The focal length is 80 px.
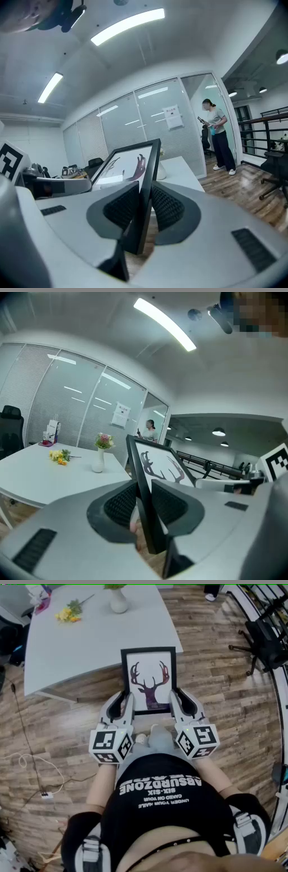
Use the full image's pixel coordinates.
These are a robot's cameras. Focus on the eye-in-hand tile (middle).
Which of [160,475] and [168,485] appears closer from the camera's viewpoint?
[168,485]

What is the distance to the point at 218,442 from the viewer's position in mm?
4418

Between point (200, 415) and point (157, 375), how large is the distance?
1712 mm

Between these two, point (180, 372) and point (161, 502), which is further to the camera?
point (180, 372)

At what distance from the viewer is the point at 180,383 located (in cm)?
269.9

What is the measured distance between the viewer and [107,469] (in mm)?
732

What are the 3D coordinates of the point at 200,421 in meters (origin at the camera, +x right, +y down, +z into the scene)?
(3.171, -0.812, 4.243)

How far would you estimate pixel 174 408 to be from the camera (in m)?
2.676

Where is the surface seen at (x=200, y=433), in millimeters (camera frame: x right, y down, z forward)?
(3961, -186, 5335)

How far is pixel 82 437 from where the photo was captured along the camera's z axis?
1.450 metres

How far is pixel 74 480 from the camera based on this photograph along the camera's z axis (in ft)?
1.351

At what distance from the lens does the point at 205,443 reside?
196.02 inches

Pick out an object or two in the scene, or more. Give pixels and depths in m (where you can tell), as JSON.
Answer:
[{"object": "paper sheet", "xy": [122, 414], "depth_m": 1.837}, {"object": "glass wall", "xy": [47, 399]}, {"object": "white ceiling", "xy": [104, 342]}]

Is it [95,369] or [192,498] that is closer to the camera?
[192,498]

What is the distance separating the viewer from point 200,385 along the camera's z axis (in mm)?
2077

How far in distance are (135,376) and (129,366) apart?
30.1 cm

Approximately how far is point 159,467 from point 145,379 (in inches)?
97.57

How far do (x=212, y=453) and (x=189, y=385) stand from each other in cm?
460.3
